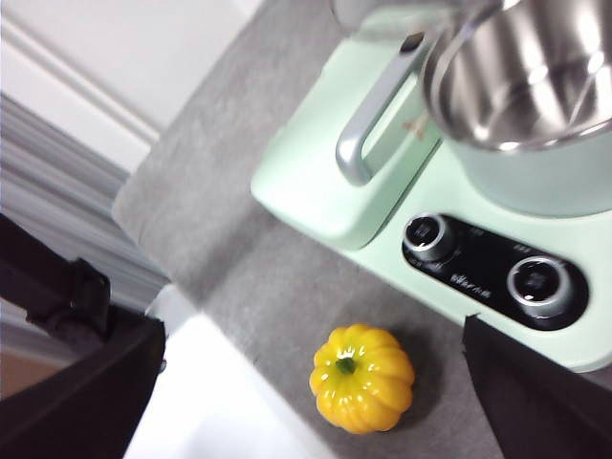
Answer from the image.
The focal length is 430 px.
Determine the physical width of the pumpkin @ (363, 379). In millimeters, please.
Close to 78mm.
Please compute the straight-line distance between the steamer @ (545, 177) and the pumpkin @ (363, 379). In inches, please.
I'd say 7.2in.
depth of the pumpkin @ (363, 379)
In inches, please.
Somewhere near 12.5in.
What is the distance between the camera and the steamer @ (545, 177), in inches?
About 9.8in from the camera.
